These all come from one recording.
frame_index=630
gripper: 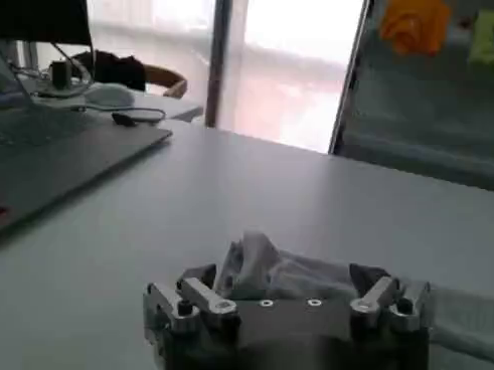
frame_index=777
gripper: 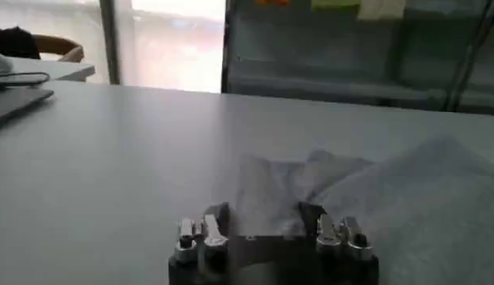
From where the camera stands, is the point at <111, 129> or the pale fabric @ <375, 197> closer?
the pale fabric @ <375, 197>
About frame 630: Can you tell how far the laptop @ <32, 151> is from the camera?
~40.2 cm
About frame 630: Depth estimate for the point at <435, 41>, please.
~93.9 cm
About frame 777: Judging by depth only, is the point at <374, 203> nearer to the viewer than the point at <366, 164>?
yes
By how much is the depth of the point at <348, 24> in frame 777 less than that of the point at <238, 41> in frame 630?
32.9 cm
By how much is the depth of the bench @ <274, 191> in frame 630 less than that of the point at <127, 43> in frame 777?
116.2 cm
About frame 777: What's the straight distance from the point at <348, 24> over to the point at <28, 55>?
~168.4 cm
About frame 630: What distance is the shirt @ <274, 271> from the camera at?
~25.9 cm
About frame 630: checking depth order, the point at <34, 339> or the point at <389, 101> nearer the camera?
the point at <34, 339>
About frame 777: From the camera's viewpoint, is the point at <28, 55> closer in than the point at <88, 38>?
yes
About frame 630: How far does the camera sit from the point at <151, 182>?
~40.0 cm
